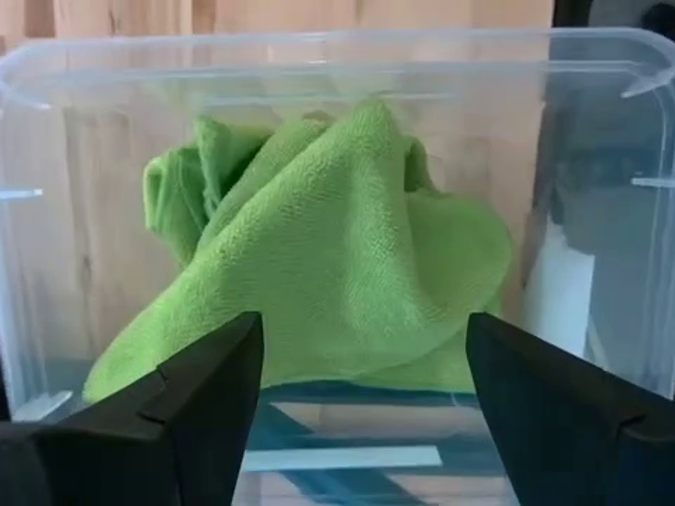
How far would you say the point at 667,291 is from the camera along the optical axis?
0.169 metres

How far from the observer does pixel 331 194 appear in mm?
183

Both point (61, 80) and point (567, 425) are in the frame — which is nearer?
point (567, 425)

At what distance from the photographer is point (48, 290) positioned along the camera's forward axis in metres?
0.320

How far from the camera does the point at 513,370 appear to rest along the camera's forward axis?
83 mm

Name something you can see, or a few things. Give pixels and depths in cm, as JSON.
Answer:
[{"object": "green towel", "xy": [326, 241], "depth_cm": 18.9}]

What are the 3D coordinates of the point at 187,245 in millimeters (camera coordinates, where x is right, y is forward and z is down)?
(-81, 244, -4)

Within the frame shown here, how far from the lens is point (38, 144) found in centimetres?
30.0

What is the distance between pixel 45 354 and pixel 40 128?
0.163m

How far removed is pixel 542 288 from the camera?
0.323 m

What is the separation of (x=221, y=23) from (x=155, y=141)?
0.087 meters

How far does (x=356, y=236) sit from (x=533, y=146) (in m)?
0.180

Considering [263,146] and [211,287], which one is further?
[263,146]

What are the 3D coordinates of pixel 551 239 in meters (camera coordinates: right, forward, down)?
(0.149, 0.318, -0.009)

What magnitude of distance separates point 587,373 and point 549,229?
26.7cm

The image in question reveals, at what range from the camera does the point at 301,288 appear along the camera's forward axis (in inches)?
7.60

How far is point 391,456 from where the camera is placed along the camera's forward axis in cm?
21.1

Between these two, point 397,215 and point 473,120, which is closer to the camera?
point 397,215
